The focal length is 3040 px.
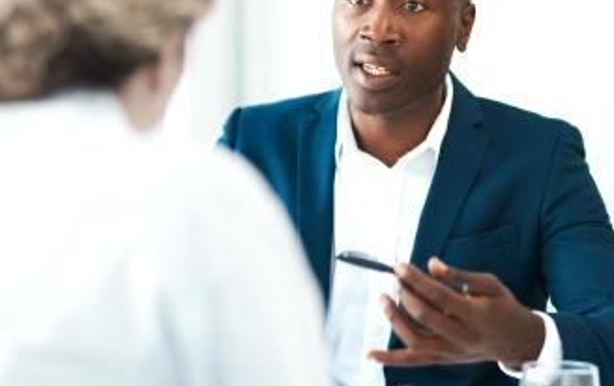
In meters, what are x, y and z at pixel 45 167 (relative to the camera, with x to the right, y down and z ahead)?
(-0.23, -0.02, 2.64)

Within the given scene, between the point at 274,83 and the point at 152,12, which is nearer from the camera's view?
the point at 152,12

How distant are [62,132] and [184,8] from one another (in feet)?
0.55

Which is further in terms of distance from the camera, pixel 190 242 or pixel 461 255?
pixel 461 255

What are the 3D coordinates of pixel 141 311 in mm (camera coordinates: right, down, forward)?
(-138, 99, 2545)

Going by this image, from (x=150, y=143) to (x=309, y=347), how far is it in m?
0.23

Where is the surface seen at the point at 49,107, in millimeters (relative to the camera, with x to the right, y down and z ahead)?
(-229, -76, 2713)

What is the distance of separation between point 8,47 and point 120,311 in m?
0.29

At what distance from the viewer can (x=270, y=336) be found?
2571 mm

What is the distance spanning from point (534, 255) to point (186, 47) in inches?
104

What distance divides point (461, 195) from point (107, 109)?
9.08 feet

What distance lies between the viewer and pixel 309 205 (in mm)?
5479

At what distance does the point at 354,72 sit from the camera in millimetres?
5527

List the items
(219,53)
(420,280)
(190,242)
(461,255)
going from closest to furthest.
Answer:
1. (190,242)
2. (420,280)
3. (461,255)
4. (219,53)

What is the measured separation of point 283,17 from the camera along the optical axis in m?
11.4

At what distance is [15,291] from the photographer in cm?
258

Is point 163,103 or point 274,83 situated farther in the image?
point 274,83

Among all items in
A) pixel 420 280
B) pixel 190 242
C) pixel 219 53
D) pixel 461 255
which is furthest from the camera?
pixel 219 53

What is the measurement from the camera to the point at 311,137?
5.64 meters

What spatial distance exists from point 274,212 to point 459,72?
891 centimetres

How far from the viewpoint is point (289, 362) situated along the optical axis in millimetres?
2598

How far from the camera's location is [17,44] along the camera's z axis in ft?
8.85

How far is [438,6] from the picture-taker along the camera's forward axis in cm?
565
